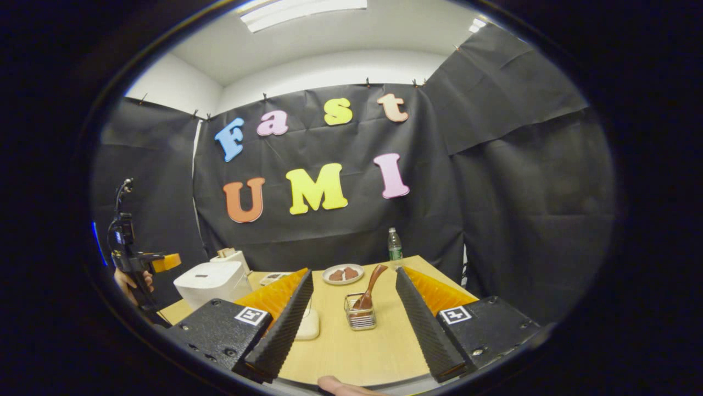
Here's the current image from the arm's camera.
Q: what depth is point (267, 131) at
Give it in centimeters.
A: It's 102.1 cm away.
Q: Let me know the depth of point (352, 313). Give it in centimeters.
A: Depth: 36.9 cm.
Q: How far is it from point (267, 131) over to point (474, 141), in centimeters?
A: The distance is about 132.0 cm.
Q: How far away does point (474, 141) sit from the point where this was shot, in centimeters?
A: About 74.6 cm from the camera.
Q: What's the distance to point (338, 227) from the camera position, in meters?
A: 0.981 m.
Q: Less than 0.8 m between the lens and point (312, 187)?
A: no
